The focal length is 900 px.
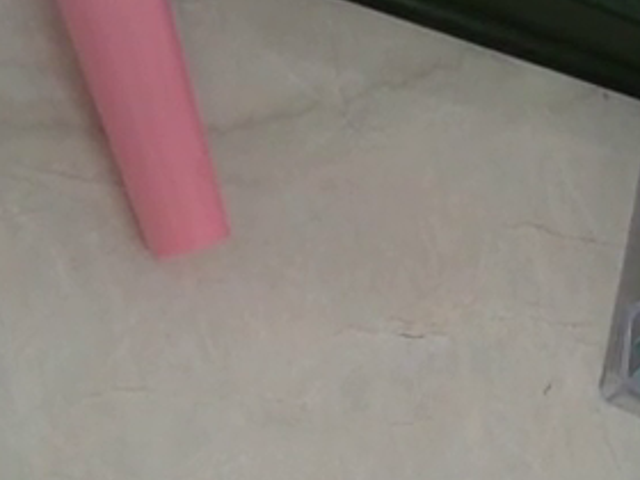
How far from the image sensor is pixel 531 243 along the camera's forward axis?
30.9 cm

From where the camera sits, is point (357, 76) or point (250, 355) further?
point (357, 76)

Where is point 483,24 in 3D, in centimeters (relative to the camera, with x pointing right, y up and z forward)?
(5.3, 6.9, 30.4)

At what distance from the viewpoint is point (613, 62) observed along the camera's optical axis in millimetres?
326

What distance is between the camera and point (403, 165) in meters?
0.290

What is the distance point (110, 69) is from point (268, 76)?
59mm

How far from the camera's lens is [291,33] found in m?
0.279

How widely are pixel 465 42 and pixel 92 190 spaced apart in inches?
5.53

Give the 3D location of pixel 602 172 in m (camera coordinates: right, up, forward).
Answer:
(0.102, 0.024, 0.332)

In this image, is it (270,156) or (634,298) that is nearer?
(270,156)

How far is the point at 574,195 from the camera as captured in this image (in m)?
0.323

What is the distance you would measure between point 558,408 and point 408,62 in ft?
0.410

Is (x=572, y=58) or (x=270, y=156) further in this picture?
(x=572, y=58)

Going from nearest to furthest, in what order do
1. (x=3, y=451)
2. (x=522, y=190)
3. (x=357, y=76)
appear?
(x=3, y=451)
(x=357, y=76)
(x=522, y=190)

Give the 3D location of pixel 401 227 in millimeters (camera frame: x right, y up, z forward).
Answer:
(25, 3, 285)

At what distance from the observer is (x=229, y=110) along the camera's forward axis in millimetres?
264

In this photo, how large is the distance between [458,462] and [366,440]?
3.4 cm

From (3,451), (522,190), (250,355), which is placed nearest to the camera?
(3,451)

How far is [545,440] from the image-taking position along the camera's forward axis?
0.297 metres

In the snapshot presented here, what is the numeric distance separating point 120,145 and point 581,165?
0.173m

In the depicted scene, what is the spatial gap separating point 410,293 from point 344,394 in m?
0.040

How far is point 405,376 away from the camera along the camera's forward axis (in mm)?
276

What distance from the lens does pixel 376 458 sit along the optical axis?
0.871ft
